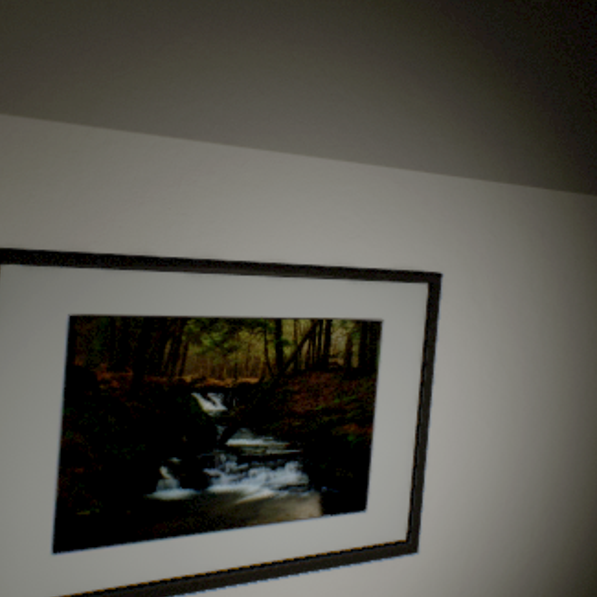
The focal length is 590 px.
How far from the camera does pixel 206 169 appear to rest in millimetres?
1523

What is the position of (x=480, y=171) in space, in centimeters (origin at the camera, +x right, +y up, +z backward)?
(59, 42, -191)

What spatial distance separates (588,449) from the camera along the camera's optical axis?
2.29 metres

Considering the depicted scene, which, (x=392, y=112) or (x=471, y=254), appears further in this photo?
(x=471, y=254)

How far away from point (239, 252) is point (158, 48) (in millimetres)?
566

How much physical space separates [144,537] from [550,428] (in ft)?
4.74

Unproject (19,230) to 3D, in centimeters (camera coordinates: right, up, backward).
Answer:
(-66, 17, -136)

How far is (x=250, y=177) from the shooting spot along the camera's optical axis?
1578 mm

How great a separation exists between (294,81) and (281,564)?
4.50ft

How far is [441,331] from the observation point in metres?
1.93

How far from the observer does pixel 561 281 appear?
2.12 m

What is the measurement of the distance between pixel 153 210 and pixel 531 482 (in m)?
1.64

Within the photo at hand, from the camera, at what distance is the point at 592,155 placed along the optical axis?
2108 mm

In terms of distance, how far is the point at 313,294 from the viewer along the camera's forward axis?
5.57 ft

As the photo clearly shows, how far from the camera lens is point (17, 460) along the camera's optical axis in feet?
4.68

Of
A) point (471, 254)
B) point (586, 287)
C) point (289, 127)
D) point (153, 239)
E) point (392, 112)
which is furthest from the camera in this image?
point (586, 287)

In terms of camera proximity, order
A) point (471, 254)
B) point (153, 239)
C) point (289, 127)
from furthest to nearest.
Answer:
1. point (471, 254)
2. point (289, 127)
3. point (153, 239)

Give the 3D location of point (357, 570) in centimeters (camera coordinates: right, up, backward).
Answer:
(18, -83, -191)

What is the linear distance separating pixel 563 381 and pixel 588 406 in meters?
0.18

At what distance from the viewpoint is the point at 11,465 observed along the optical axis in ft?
4.67

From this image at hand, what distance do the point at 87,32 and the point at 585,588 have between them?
2.56m

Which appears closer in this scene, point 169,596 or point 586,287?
point 169,596

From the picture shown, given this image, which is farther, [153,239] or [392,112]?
[392,112]
